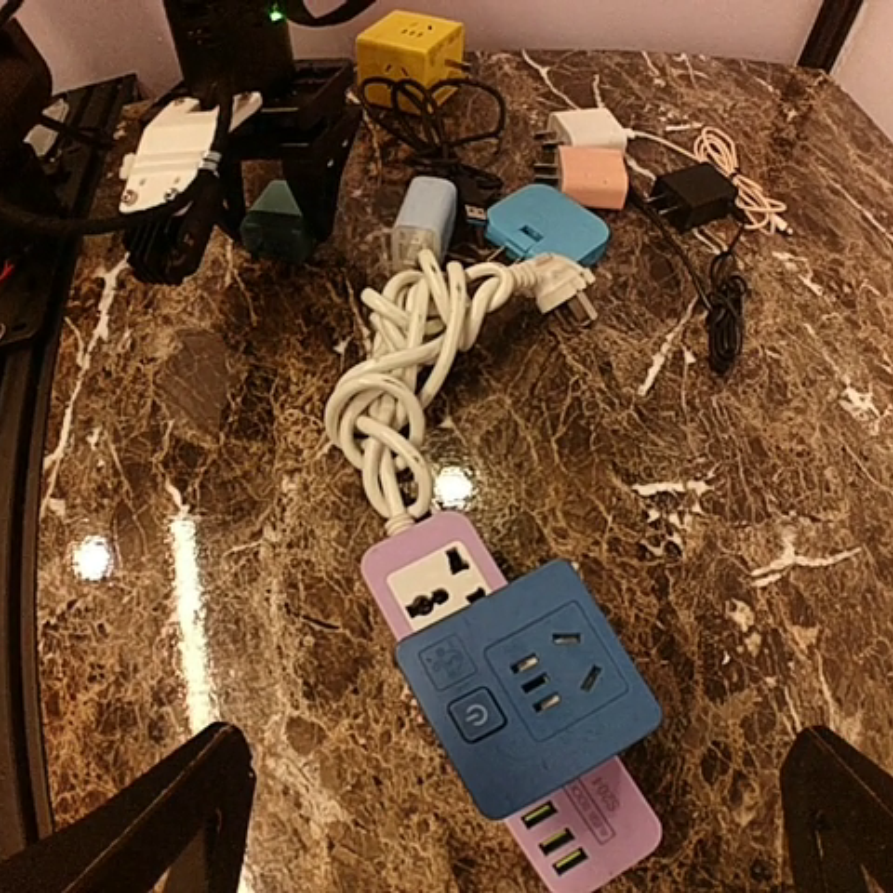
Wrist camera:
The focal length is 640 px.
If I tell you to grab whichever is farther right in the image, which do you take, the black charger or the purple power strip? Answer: The black charger.
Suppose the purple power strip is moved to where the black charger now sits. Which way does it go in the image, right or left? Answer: Right.
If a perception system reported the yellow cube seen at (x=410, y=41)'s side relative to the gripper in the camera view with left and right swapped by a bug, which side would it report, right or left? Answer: Right.
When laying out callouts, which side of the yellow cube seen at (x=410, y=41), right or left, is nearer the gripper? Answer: Right.
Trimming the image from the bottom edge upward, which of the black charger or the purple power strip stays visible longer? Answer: The black charger.
